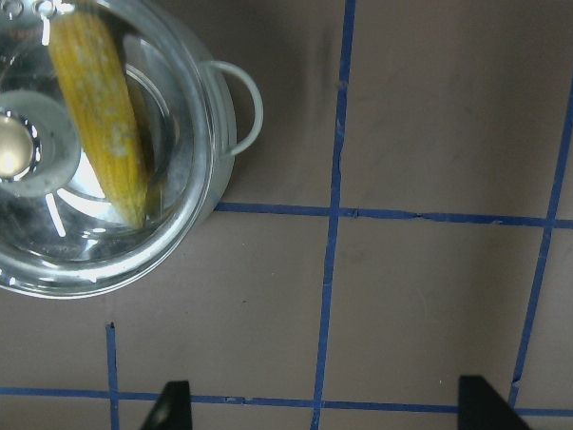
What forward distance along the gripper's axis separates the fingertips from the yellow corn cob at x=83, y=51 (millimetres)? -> 205 mm.
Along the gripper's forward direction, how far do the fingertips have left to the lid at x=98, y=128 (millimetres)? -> 214 mm.
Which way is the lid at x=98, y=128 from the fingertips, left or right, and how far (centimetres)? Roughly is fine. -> Left: 17 cm.
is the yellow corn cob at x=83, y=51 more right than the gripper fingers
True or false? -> False.
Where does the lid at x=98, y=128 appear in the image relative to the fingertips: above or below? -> Above.
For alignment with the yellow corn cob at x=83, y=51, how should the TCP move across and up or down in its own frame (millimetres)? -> Left: 174 mm, then up: 174 mm.
